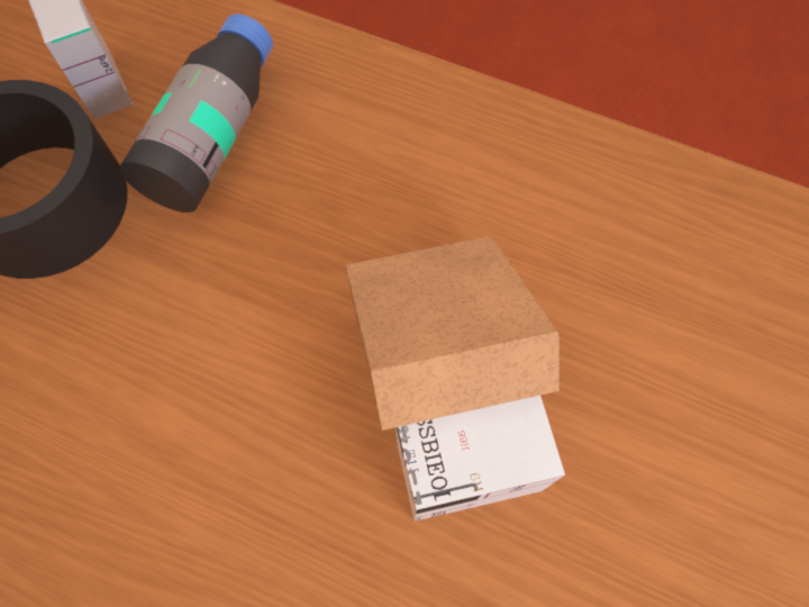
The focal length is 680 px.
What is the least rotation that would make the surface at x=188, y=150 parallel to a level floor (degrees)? 39
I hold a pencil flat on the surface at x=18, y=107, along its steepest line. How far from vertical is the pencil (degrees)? 0
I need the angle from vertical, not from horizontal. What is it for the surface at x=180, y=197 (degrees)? 0
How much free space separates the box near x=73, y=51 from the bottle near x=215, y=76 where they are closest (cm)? 3.3
